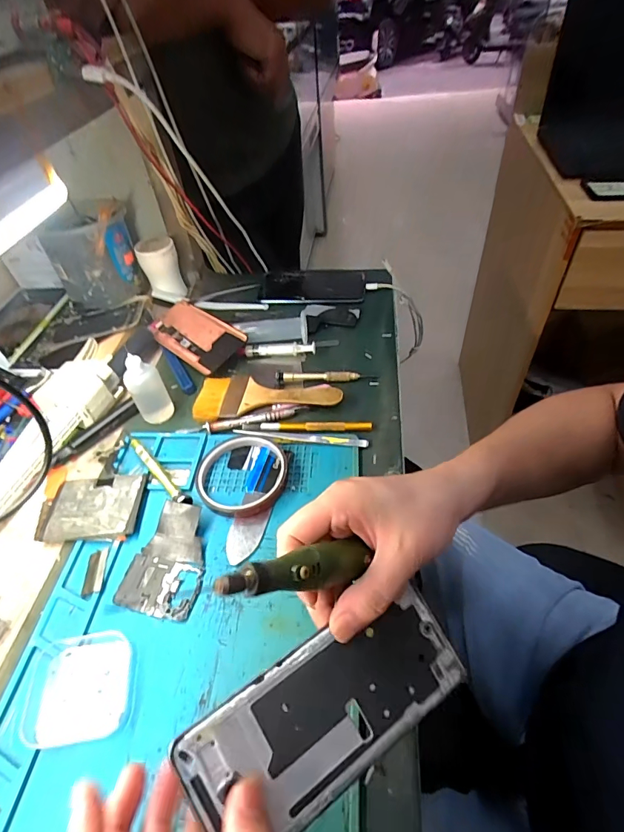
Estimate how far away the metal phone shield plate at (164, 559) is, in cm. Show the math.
Edges: (198, 505), (146, 616)
Real size across the line of sight ≈ 10.1 cm
Apparent size = √((198 - 146)² + (616 - 505)²) = 123 px
Focal length ≈ 430 px
Depth = focal length × real size / apparent size = 430 × 10.1 / 123 = 35.3 cm
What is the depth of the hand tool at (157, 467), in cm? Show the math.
Edges: (130, 439), (188, 503)
Real size across the line of sight ≈ 8.5 cm
Apparent size = √((188 - 130)² + (503 - 439)²) = 86 px
Depth = focal length × real size / apparent size = 430 × 8.5 / 86 = 42.5 cm
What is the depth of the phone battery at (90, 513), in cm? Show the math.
Edges: (41, 513), (141, 505)
Real size across the line of sight ≈ 9.4 cm
Apparent size = √((141 - 41)² + (513 - 505)²) = 100 px
Depth = focal length × real size / apparent size = 430 × 9.4 / 100 = 40.4 cm
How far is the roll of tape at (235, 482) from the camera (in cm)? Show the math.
Edges: (195, 477), (287, 477)
Real size across the line of sight ≈ 8.8 cm
Apparent size = 287 - 195 = 92 px
Depth = focal length × real size / apparent size = 430 × 8.8 / 92 = 41.1 cm
